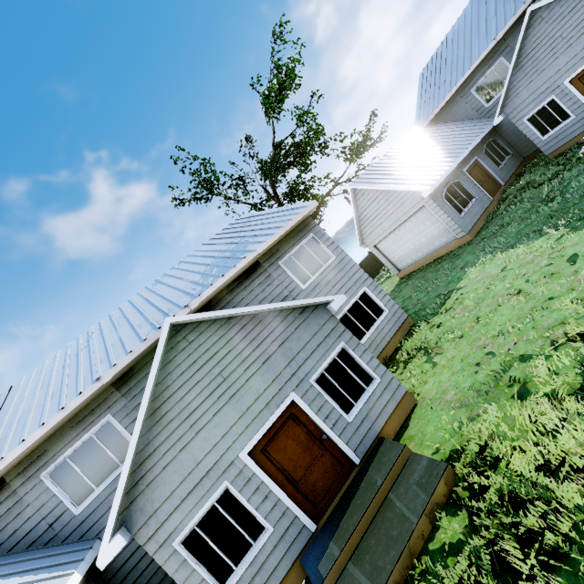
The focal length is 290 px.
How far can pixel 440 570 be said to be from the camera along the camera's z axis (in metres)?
4.26

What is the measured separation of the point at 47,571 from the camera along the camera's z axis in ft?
20.3

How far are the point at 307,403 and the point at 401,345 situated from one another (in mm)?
5930

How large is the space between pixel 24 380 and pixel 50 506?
645cm

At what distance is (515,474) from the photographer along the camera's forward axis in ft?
15.0

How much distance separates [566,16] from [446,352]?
46.2 ft

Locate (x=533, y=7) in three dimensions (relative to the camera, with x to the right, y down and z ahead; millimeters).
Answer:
(9473, -11157, 11461)

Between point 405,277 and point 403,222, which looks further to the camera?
point 405,277

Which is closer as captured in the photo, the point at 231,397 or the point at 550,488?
the point at 550,488

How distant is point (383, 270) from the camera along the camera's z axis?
27625 millimetres

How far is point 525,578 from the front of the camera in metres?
3.60

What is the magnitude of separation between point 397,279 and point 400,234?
400 centimetres

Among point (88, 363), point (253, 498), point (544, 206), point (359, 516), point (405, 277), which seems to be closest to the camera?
point (359, 516)

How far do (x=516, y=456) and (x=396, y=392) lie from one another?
304 centimetres

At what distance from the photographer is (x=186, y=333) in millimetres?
6578

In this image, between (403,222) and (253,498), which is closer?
(253,498)

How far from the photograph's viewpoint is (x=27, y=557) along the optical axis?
6668 mm

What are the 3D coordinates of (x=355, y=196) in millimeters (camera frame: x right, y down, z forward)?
(3862, -5807, 17781)

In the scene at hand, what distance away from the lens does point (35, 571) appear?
6227 mm

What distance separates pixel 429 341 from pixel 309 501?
6136mm

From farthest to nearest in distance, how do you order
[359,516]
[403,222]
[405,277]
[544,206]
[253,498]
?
[405,277]
[403,222]
[544,206]
[253,498]
[359,516]

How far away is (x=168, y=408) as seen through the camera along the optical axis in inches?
239

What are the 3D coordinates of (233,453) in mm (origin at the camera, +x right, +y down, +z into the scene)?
(-1236, 3402, 6133)
